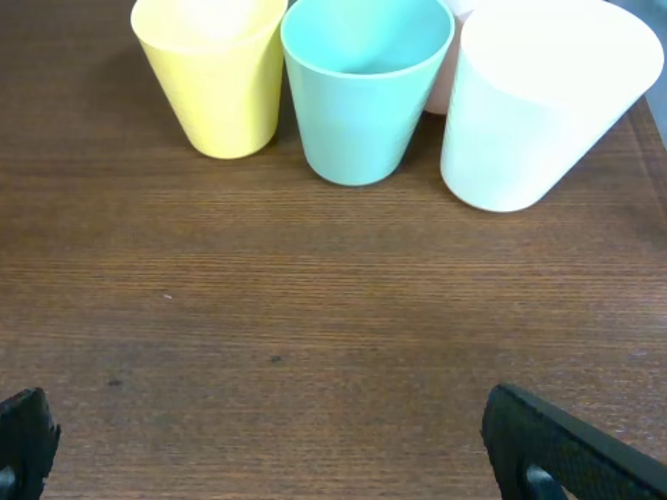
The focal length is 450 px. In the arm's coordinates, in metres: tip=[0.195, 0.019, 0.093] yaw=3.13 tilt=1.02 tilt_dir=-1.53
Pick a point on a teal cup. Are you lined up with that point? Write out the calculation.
Teal cup: pixel (367, 84)
Spot straight below the gripper: (291, 472)
Offset right in the image ≈ 0.036 m
Offset up in the image ≈ 0.136 m
Image right, in the arm's axes = (cos(yaw), sin(yaw)) = (cos(3.13), sin(3.13)) = (-1.000, 0.012)
Image up, in the arm's axes = (-sin(yaw), cos(yaw)) = (-0.012, -1.000)
Move = offset right * image right + offset up * image up = 0.036 * (-1.000, 0.012) + 0.136 * (-0.012, -1.000) = (-0.038, -0.136) m
Goal = tip + move = (0.195, 0.019) + (-0.038, -0.136) = (0.157, -0.117) m
Distance to move = sqrt((-0.038)^2 + (-0.136)^2) = 0.141 m
Lined up (within 0.02 m)? 0.141 >= 0.02, so no
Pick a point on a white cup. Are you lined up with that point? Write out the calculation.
White cup: pixel (544, 96)
Spot straight below the gripper: (291, 472)
Offset right in the image ≈ 0.108 m
Offset up in the image ≈ 0.131 m
Image right, in the arm's axes = (cos(yaw), sin(yaw)) = (cos(3.13), sin(3.13)) = (-1.000, 0.012)
Image up, in the arm's axes = (-sin(yaw), cos(yaw)) = (-0.012, -1.000)
Move = offset right * image right + offset up * image up = 0.108 * (-1.000, 0.012) + 0.131 * (-0.012, -1.000) = (-0.110, -0.130) m
Goal = tip + move = (0.195, 0.019) + (-0.110, -0.130) = (0.085, -0.111) m
Distance to move = sqrt((-0.110)^2 + (-0.130)^2) = 0.170 m
Lined up (within 0.02 m)? 0.170 >= 0.02, so no
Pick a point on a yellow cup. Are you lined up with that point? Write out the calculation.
Yellow cup: pixel (213, 70)
Spot straight below the gripper: (291, 472)
Offset right in the image ≈ -0.033 m
Offset up in the image ≈ 0.165 m
Image right, in the arm's axes = (cos(yaw), sin(yaw)) = (cos(3.13), sin(3.13)) = (-1.000, 0.012)
Image up, in the arm's axes = (-sin(yaw), cos(yaw)) = (-0.012, -1.000)
Move = offset right * image right + offset up * image up = -0.033 * (-1.000, 0.012) + 0.165 * (-0.012, -1.000) = (0.031, -0.165) m
Goal = tip + move = (0.195, 0.019) + (0.031, -0.165) = (0.226, -0.146) m
Distance to move = sqrt(0.031^2 + (-0.165)^2) = 0.168 m
Lined up (within 0.02 m)? 0.168 >= 0.02, so no
